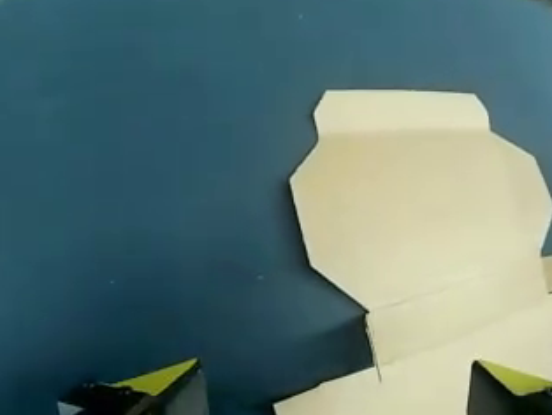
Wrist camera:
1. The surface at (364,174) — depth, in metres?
0.285
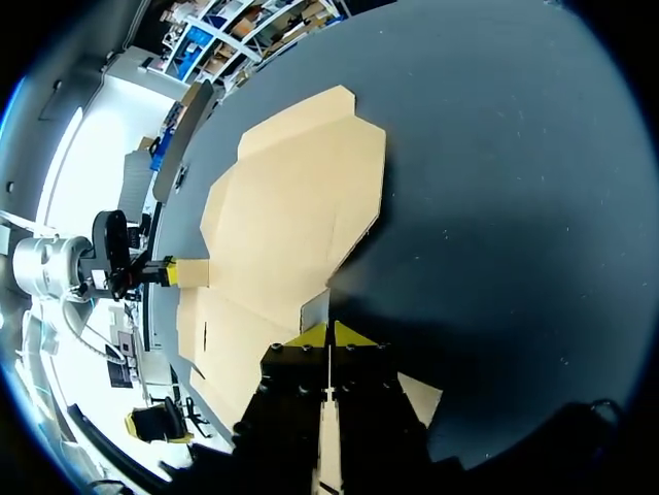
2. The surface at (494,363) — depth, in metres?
0.075
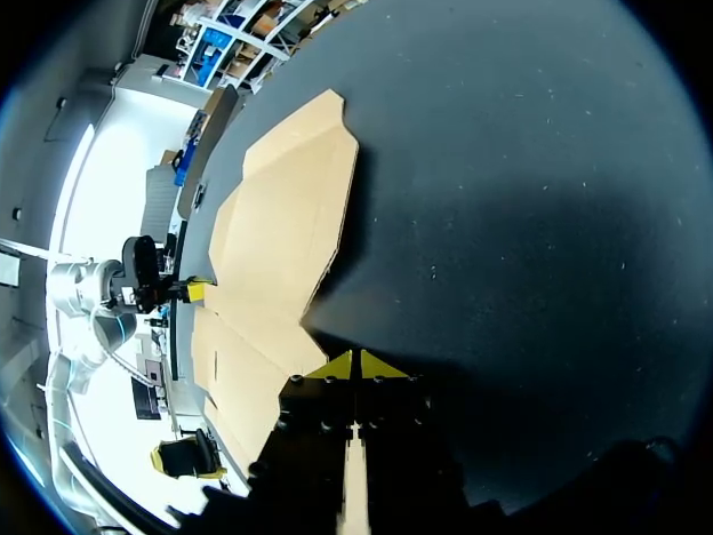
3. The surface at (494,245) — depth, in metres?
0.077
